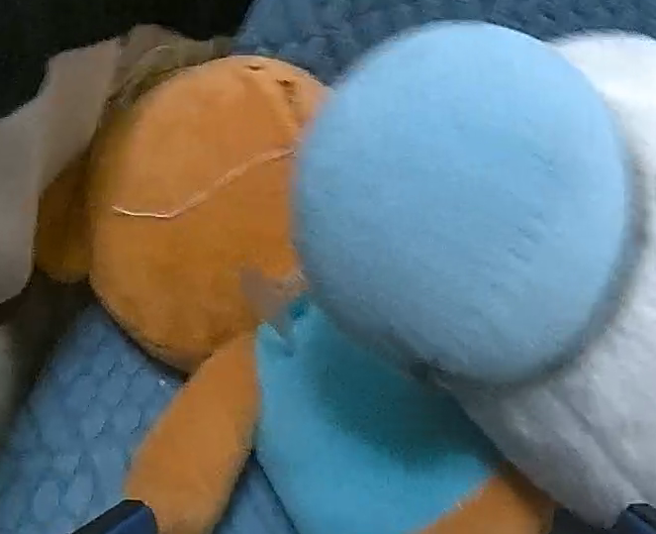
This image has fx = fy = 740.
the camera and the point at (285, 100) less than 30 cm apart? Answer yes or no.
Yes
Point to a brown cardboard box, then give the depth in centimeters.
No brown cardboard box in view, so I can't say.
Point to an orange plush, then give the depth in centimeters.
(212, 232), 22 cm
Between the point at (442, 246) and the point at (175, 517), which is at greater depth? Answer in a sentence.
Between the point at (442, 246) and the point at (175, 517), the more distant from the lens is the point at (175, 517).
